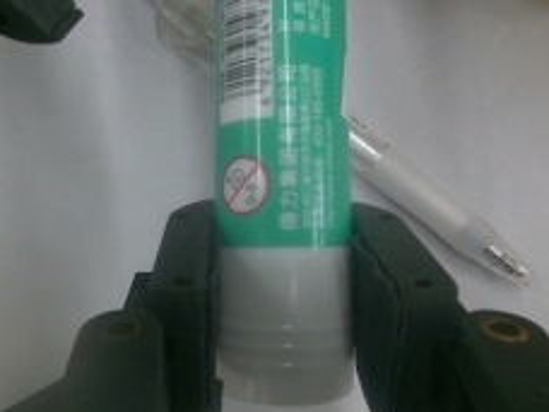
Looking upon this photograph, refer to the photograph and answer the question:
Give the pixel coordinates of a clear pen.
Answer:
(432, 206)

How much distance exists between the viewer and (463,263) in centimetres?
15.9

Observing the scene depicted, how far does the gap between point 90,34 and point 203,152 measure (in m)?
0.057

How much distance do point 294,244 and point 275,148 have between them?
0.014m

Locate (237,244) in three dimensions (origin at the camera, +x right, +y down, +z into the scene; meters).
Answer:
(-0.006, 0.006, 0.077)

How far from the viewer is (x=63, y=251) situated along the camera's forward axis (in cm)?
16.4

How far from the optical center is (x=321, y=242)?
77 millimetres

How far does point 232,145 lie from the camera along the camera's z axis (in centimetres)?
7.9

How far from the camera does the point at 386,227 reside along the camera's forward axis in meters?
0.084

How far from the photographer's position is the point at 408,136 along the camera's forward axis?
0.538 ft

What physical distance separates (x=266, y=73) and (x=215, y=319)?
36mm

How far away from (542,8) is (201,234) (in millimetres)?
144

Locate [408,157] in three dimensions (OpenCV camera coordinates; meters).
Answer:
(0.041, -0.015, 0.164)

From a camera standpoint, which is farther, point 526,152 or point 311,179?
point 526,152

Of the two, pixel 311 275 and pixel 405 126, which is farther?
pixel 405 126

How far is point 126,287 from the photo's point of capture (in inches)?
6.35

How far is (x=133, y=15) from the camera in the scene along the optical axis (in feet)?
0.568
